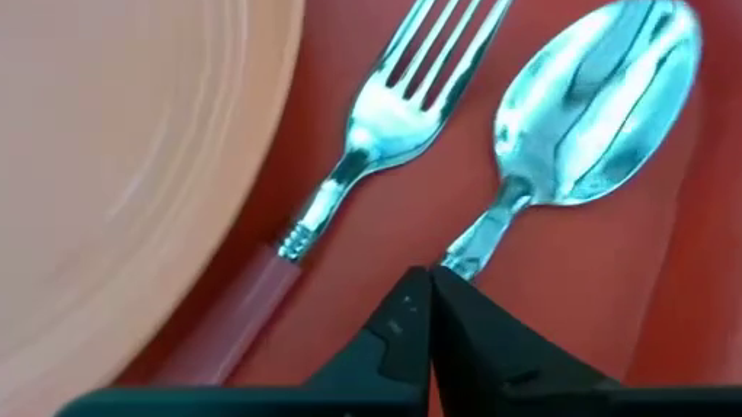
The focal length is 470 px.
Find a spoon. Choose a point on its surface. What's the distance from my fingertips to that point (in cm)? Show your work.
Where the fingertips would meet: pixel (428, 294), depth ~ 11.0 cm
Spoon: pixel (595, 96), depth ~ 12.9 cm
Ahead = object depth - fingertip depth = 12.9 - 11.0 = 1.9 cm
Right of the fingertips ~ 4.8 cm
Down from the fingertips ~ -5.1 cm
Distance = sqrt(ahead**2 + right**2 + down**2) = sqrt(1.9**2 + 4.8**2 + (-5.1)**2) = 7.3 cm
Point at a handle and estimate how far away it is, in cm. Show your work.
Location: (204, 359)
Edge pixels: (209, 311), (250, 344)
Apparent size = sqrt((250 - 209)**2 + (344 - 311)**2) = 53 px
Physical size ~ 1.4 cm
Depth = focal length * physical size / apparent size = 470 * 1.4 / 53 = 12.4 cm
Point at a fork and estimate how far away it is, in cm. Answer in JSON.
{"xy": [392, 127], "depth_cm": 13.9}
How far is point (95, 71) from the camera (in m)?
0.14
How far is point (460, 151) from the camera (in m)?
0.14
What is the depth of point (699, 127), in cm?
14.4
